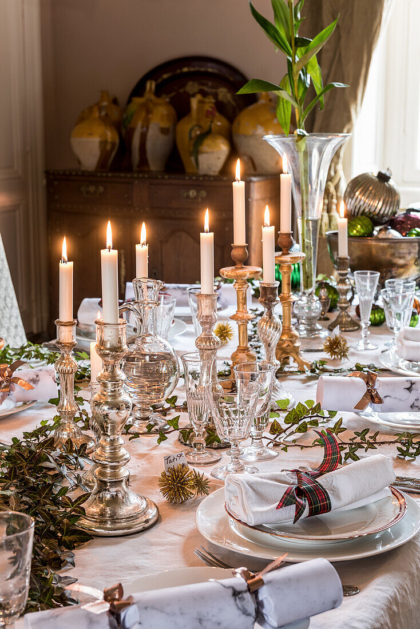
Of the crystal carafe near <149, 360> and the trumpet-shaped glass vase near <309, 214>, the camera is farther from the trumpet-shaped glass vase.
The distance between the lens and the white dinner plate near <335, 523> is 1.28 m.
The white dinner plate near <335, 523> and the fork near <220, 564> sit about 0.15 m from each other.
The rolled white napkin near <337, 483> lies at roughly 1.29 m from the camera.
